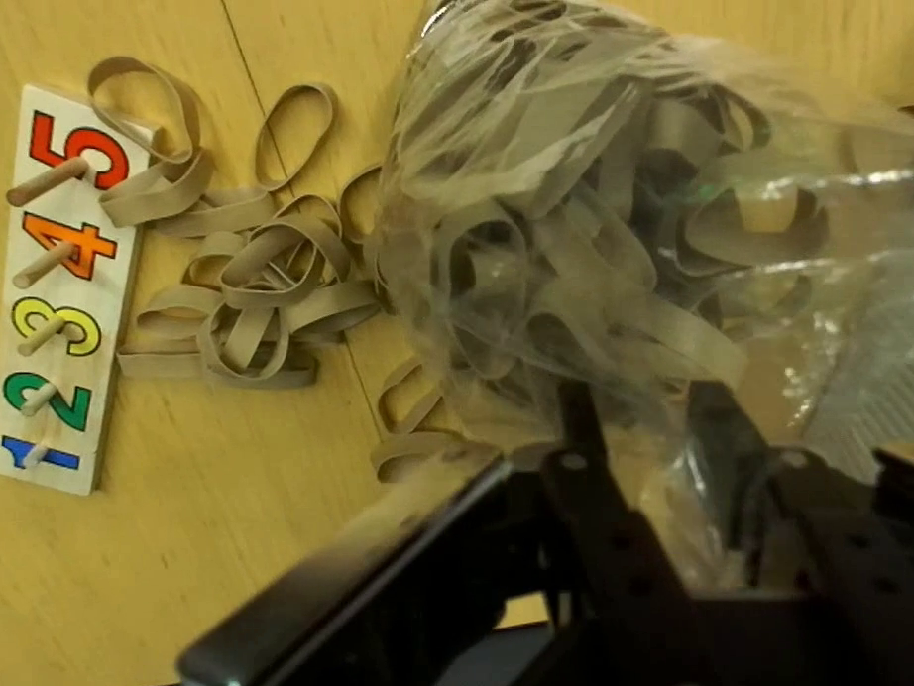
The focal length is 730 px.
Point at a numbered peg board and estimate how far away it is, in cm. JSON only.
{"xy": [45, 443], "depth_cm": 38.7}
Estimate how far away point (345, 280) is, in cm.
34.3
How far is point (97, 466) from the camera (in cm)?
40.2
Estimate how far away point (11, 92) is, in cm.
31.4
